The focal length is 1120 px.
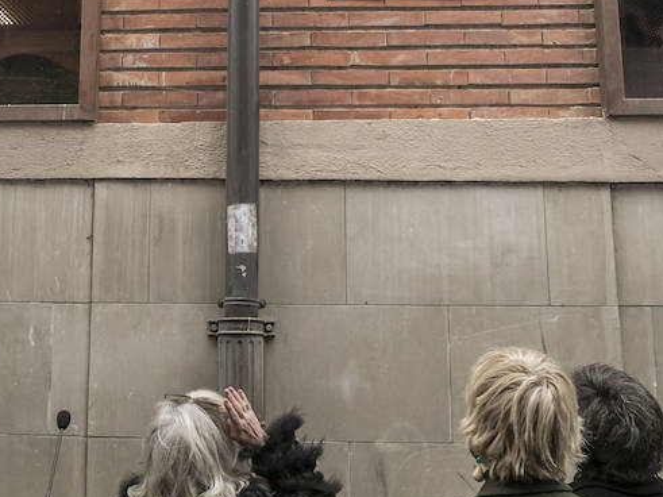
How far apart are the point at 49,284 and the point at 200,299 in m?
0.77

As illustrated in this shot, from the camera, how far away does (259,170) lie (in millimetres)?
5551

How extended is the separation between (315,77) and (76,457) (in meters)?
2.24

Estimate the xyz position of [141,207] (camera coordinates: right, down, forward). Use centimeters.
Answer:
(-96, -21, 555)

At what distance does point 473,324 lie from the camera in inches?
219

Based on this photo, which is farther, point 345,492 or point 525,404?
point 345,492

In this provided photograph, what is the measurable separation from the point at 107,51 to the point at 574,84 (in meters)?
2.39

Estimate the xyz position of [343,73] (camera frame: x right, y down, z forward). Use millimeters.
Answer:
(54, -898, 5733)

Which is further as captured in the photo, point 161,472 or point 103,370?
point 103,370

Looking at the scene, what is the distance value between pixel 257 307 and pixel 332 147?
2.97ft

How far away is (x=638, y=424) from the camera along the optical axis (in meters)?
3.73

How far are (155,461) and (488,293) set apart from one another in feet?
7.95

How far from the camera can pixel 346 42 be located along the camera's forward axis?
18.9 feet

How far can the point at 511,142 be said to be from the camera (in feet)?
18.6

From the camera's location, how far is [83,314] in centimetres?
548

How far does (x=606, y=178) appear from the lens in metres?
5.69

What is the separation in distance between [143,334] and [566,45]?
2.58 meters

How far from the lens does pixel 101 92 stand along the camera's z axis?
5.67 meters

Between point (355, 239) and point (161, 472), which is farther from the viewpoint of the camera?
point (355, 239)

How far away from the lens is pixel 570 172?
568 cm

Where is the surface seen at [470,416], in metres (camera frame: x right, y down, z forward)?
(0.37, 0.46, 3.20)
